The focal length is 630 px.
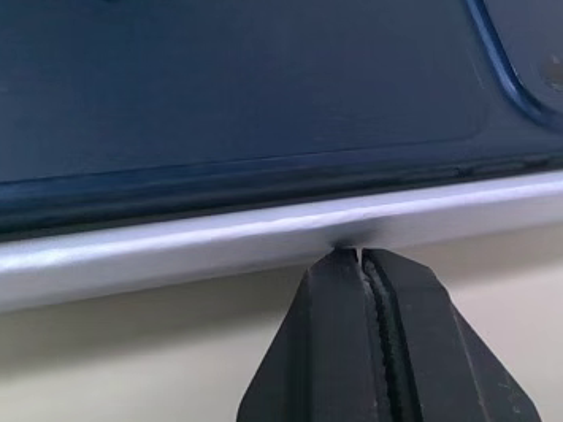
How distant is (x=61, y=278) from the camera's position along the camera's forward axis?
8.2cm

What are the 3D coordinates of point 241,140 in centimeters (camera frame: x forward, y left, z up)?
(8.6, 0.5, 1.0)

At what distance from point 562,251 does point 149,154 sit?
90 mm

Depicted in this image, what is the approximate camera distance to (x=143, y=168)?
0.08m

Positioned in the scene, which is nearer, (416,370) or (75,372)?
(416,370)

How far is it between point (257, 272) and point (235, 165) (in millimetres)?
23

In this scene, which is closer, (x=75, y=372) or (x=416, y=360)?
(x=416, y=360)

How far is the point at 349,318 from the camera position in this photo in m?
0.07

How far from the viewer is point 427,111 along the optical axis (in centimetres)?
10.0

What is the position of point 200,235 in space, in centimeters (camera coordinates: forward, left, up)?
(8.3, 1.1, -0.3)

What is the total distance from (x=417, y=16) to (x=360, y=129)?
0.095ft

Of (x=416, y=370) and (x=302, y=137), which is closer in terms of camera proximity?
(x=416, y=370)

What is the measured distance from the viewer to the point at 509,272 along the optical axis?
121 millimetres

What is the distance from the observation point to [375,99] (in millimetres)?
98

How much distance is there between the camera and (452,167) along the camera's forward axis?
98 mm

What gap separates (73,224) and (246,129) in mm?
26

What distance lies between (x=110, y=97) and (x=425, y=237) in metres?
0.06

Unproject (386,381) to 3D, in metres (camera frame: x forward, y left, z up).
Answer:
(0.066, -0.011, -0.018)

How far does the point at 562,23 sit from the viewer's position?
0.12 m

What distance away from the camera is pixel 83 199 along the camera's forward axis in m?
0.08

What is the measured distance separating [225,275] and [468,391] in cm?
4.3
